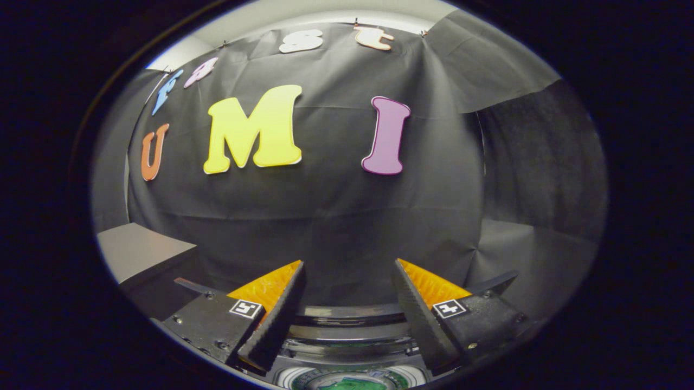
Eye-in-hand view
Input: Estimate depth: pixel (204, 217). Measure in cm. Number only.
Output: 46.6
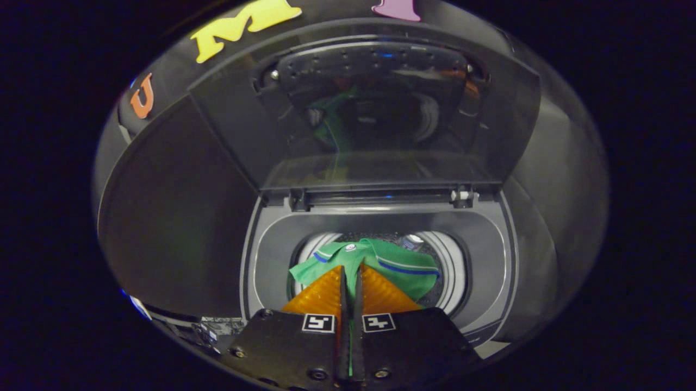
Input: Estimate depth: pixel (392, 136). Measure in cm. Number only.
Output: 16.5
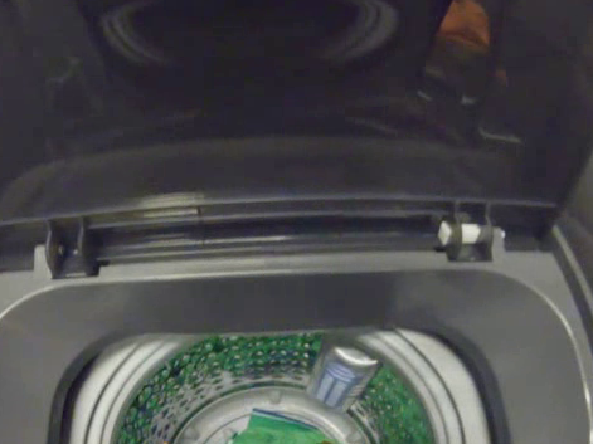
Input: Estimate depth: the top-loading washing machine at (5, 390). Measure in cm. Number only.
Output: 16.7
